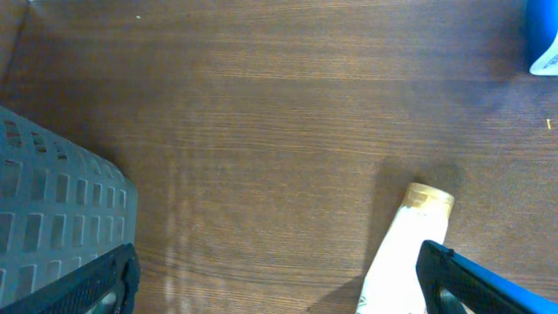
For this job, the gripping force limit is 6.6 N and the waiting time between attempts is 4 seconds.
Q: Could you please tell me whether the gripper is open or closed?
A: It is open.
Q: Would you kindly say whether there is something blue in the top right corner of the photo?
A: Yes, there is.
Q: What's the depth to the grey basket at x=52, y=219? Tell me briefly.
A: Maybe 22.5 centimetres.
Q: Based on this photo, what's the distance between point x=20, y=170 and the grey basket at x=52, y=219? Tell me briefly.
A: Straight line: 4.9 centimetres.
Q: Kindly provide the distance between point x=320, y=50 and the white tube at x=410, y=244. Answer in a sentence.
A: That's roughly 28.2 centimetres.
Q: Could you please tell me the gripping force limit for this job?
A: 6.6 N
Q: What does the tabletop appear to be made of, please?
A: Wood, or a wood-look material.
